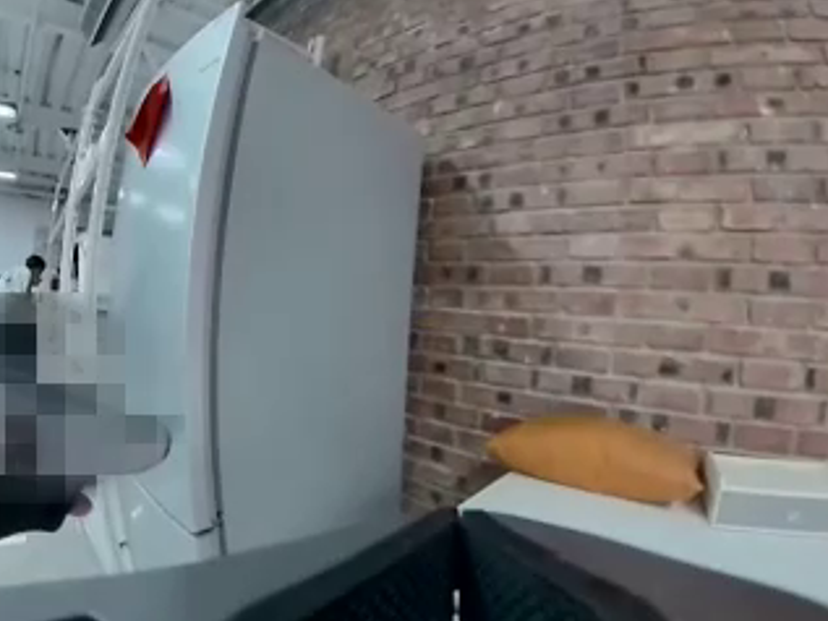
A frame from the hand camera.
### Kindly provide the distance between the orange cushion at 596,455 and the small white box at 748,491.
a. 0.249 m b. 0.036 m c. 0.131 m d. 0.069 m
a. 0.249 m

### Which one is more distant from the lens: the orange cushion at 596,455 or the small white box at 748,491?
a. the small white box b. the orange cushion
b. the orange cushion

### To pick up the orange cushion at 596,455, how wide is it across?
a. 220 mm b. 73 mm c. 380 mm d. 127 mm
d. 127 mm

